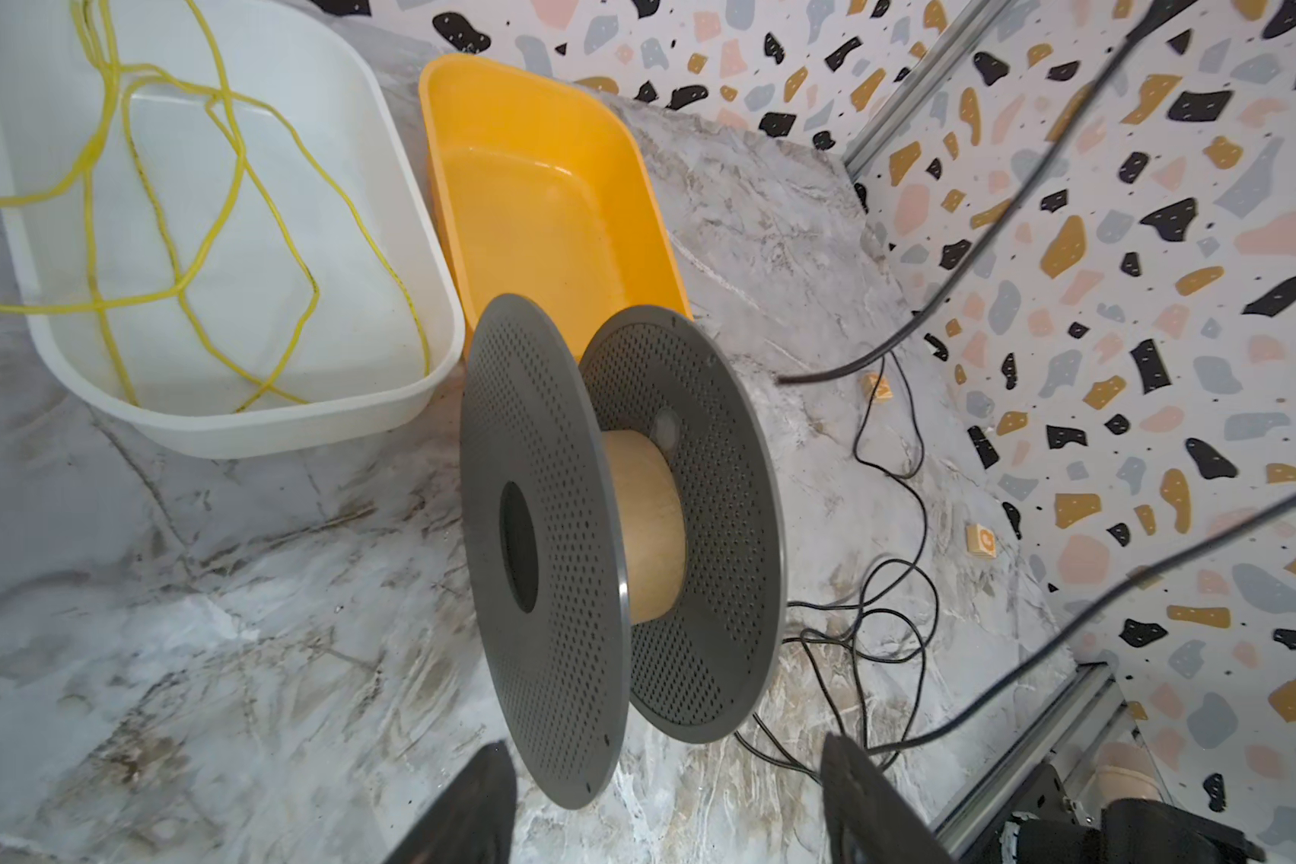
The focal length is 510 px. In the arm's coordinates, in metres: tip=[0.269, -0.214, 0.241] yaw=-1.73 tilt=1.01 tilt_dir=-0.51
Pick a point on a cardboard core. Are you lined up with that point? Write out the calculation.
Cardboard core: pixel (653, 524)
Going straight down, the gripper lands at: (456, 762)
Error right in the picture ≈ 0.040 m
Error up in the picture ≈ 0.083 m
Picture right, in the arm's axes = (cos(yaw), sin(yaw)) = (cos(-1.73), sin(-1.73)) = (-0.159, -0.987)
Picture up, in the arm's axes = (-sin(yaw), cos(yaw)) = (0.987, -0.159)
Move = error right · picture right + error up · picture up = 0.040 · (-0.159, -0.987) + 0.083 · (0.987, -0.159) = (0.076, -0.053) m
New position = tip + move = (0.269, -0.214) + (0.076, -0.053) = (0.345, -0.267) m
Distance to move = √(0.076² + (-0.053)²) = 0.093 m
Lined up (within 0.02 m)? 0.093 ≥ 0.02, so no
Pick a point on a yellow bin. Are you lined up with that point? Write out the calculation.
Yellow bin: pixel (546, 217)
Going straight down, the gripper lands at: (456, 762)
Error right in the picture ≈ 0.005 m
Error up in the picture ≈ 0.380 m
Picture right, in the arm's axes = (cos(yaw), sin(yaw)) = (cos(-1.73), sin(-1.73)) = (-0.159, -0.987)
Picture up, in the arm's axes = (-sin(yaw), cos(yaw)) = (0.987, -0.159)
Move = error right · picture right + error up · picture up = 0.005 · (-0.159, -0.987) + 0.380 · (0.987, -0.159) = (0.374, -0.065) m
New position = tip + move = (0.269, -0.214) + (0.374, -0.065) = (0.643, -0.279) m
Distance to move = √(0.374² + (-0.065)²) = 0.380 m
Lined up (within 0.02 m)? 0.380 ≥ 0.02, so no
